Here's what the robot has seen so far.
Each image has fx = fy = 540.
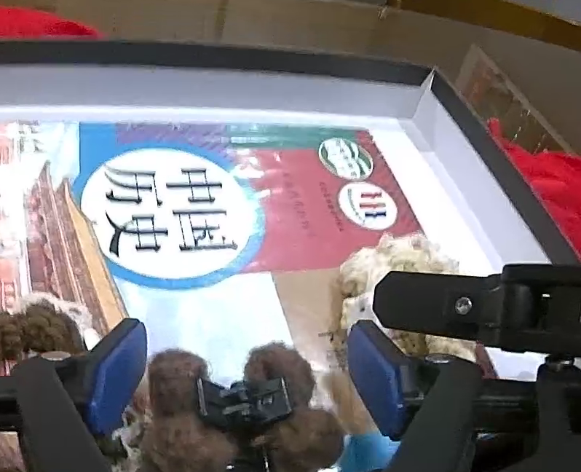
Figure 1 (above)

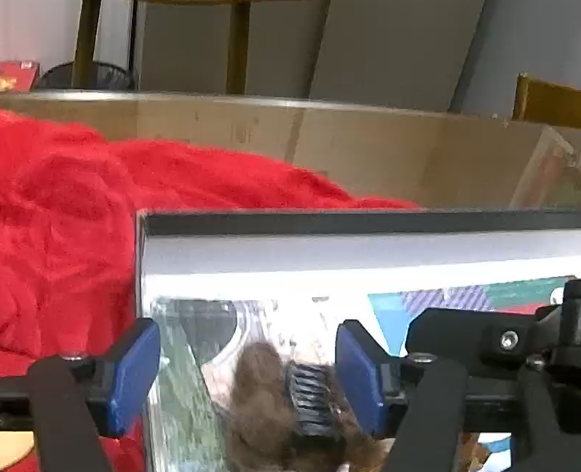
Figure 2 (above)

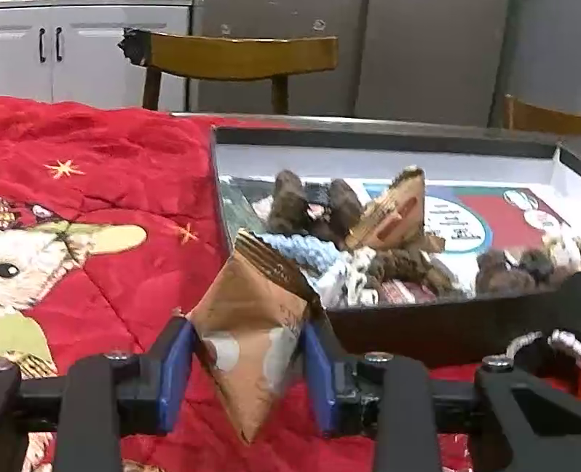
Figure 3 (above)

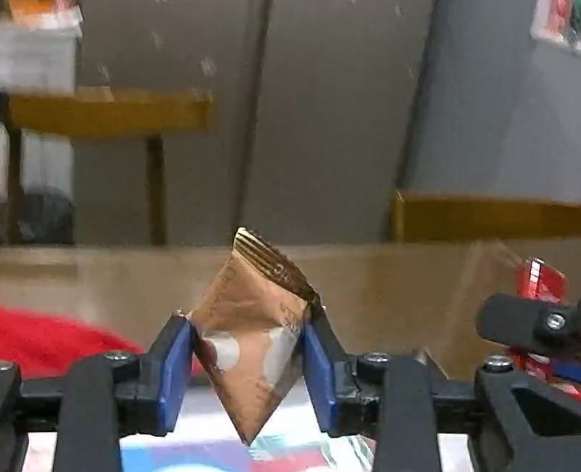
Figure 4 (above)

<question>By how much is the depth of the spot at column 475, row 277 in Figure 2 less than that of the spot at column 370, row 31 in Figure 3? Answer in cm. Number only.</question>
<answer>115.5</answer>
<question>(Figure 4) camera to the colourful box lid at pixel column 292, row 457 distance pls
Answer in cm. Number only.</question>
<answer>31.5</answer>
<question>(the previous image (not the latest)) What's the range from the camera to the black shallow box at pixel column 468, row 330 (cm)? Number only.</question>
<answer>23.9</answer>
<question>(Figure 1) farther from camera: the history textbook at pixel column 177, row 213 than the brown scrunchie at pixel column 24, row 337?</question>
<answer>Yes.</answer>
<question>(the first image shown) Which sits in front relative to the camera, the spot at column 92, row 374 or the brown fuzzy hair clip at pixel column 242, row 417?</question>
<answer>spot at column 92, row 374</answer>
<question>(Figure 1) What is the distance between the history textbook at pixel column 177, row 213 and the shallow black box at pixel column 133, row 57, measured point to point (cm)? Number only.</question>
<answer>9.1</answer>
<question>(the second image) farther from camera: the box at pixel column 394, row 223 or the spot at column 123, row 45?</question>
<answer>spot at column 123, row 45</answer>
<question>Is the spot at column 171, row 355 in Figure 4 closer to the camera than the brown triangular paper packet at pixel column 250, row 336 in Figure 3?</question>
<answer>Yes.</answer>
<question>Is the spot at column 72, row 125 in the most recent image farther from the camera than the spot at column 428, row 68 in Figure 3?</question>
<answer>No.</answer>
